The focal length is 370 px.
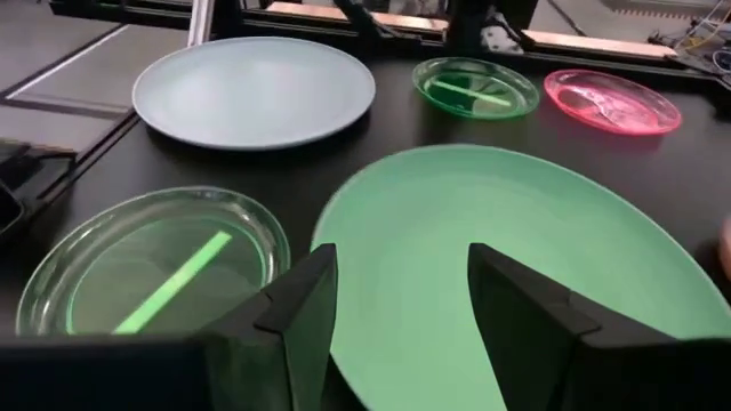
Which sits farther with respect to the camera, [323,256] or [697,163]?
[697,163]

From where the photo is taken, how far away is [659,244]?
0.27 meters

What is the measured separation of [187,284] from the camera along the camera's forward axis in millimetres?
250

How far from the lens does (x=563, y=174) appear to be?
0.31m

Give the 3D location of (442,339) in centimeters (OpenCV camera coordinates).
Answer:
(4.8, 8.2, 22.9)

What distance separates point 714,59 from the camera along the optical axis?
561 millimetres

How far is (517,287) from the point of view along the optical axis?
0.08m

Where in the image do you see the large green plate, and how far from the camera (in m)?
(515, 228), 0.292 m

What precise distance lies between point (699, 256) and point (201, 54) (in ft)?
1.83

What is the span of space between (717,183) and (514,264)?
43.1 cm

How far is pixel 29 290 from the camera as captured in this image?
236 mm

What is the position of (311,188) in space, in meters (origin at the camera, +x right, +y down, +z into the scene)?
(-0.047, -0.016, 0.328)

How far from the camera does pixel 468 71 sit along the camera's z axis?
1.653 feet

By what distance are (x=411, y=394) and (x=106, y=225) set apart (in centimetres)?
25.4

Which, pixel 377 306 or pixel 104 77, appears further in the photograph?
pixel 104 77

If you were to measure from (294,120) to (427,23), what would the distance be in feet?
1.15

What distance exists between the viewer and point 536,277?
81mm

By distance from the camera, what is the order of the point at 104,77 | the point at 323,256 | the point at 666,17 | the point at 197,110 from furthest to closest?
the point at 666,17, the point at 104,77, the point at 197,110, the point at 323,256
